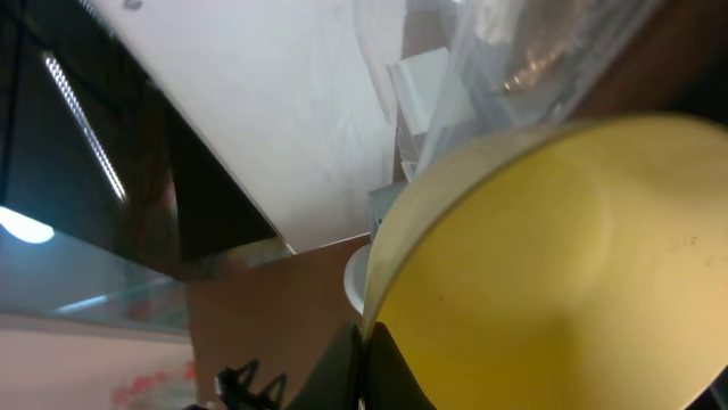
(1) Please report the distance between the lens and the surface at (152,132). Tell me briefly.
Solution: 1.18 m from the camera.
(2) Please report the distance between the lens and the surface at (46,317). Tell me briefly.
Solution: 1.15 m from the camera.
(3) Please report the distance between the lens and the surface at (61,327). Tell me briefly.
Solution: 1.17 m from the camera.
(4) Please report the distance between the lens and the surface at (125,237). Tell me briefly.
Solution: 1.25 m from the camera.
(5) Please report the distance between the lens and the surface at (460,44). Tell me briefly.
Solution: 0.36 m from the camera.
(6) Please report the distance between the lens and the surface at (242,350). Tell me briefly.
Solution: 1.21 m from the camera.
